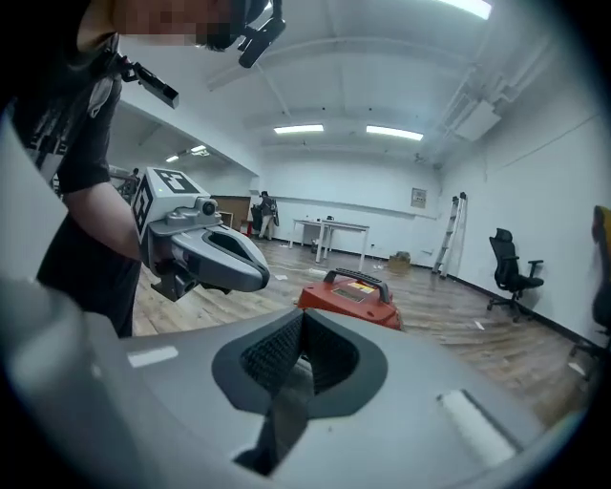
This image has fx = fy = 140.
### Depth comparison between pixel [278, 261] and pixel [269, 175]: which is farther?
pixel [269, 175]

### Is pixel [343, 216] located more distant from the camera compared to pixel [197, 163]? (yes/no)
No.

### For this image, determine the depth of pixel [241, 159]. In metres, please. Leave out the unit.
3.99

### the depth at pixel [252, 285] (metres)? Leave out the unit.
0.13

